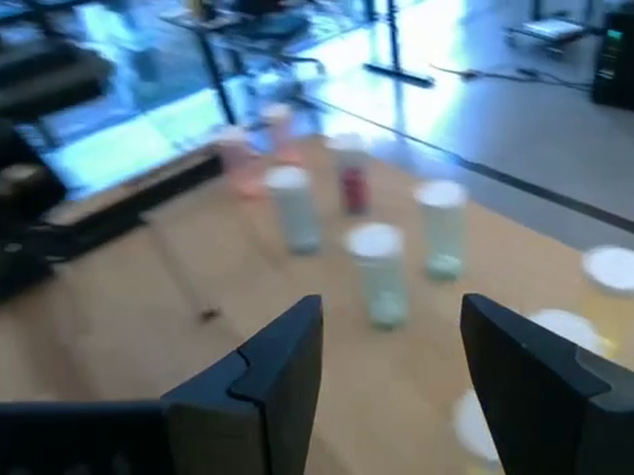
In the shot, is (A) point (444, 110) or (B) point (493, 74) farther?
(B) point (493, 74)

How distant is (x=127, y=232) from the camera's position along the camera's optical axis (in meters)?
0.664

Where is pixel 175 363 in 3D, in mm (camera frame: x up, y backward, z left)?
(-129, -453, 144)

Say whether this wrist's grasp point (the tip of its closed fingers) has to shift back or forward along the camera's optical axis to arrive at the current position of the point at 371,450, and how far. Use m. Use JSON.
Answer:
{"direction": "forward", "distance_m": 0.089}

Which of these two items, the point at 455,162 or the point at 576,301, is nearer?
the point at 576,301

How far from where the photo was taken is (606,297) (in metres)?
0.167

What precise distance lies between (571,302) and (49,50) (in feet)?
3.454

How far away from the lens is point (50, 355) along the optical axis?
500 mm

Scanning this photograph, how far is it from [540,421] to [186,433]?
56 millimetres

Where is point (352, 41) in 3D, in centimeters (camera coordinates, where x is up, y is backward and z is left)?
(180.6, -390.9, -32.7)

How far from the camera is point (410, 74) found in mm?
3103

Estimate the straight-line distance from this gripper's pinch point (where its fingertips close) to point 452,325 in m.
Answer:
0.152

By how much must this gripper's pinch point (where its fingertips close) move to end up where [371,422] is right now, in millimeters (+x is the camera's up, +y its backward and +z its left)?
(-72, -100, -6)

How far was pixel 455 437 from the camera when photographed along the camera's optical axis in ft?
0.631

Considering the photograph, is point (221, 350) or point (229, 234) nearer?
point (229, 234)

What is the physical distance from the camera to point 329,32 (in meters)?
3.838

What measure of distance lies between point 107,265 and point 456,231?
1.696 feet

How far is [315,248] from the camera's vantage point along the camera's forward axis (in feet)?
1.044

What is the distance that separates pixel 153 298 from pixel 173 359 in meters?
0.107

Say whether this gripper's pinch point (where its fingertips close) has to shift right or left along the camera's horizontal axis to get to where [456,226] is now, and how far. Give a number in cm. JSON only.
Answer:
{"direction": "right", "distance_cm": 6.0}

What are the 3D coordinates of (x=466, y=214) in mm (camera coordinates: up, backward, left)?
(18, -317, -115)

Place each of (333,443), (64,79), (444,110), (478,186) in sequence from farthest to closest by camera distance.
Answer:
(444,110), (478,186), (64,79), (333,443)

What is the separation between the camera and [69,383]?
0.462 metres

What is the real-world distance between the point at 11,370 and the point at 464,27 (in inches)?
162.99

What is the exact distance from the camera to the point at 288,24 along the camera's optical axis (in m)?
3.157

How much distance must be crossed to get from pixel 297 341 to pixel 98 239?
0.650 metres

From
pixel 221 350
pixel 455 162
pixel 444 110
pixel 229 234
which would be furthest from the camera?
pixel 444 110
